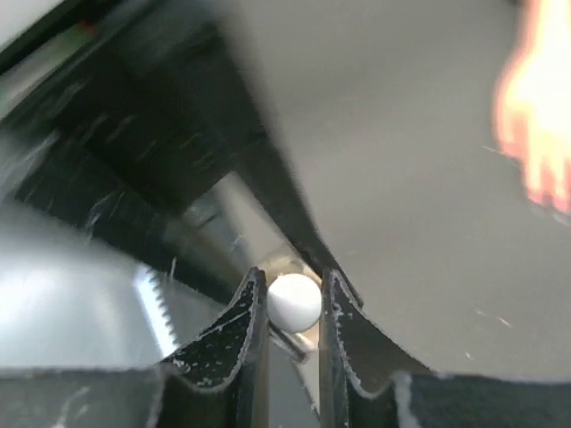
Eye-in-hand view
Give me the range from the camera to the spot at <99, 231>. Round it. 12 centimetres
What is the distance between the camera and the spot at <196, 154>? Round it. 16 centimetres
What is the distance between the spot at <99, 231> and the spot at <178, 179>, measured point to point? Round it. 4 centimetres
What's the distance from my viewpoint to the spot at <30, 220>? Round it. 11 centimetres
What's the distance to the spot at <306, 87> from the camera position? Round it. 54 centimetres
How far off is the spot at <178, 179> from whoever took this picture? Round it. 16 centimetres
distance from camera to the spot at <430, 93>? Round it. 50 centimetres
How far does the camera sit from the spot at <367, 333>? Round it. 9 centimetres
